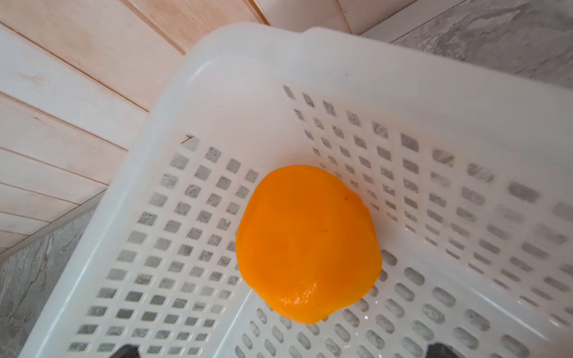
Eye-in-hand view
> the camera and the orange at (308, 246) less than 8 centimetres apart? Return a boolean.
false
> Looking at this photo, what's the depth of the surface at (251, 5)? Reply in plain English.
About 21.8 centimetres from the camera.
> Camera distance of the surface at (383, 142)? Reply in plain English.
Around 11.0 centimetres.
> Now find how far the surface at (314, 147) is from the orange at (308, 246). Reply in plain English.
Best guess: 4.8 centimetres.
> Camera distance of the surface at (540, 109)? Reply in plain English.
7.1 centimetres or so.
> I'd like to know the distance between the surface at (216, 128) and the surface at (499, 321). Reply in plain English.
Close to 15.6 centimetres.
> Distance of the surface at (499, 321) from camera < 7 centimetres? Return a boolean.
false
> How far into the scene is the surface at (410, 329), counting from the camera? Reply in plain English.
Depth: 15.2 centimetres.
